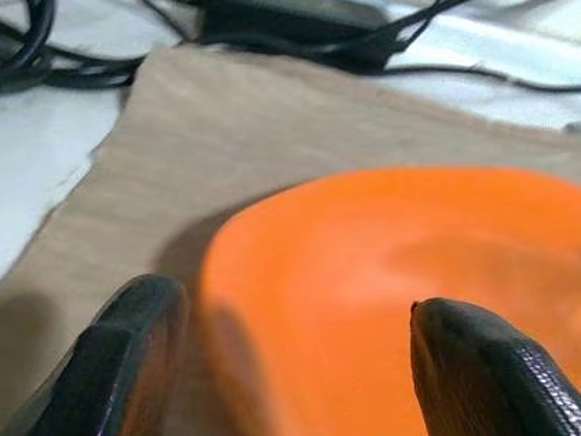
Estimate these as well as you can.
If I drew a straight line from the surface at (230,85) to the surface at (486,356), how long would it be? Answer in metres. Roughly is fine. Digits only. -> 0.25
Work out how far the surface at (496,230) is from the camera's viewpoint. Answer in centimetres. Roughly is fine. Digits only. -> 25
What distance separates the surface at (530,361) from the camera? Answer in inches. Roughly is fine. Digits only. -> 3
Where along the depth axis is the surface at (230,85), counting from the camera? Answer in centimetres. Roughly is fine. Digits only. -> 30
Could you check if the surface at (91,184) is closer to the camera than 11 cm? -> No
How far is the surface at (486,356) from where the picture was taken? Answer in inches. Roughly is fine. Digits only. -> 3
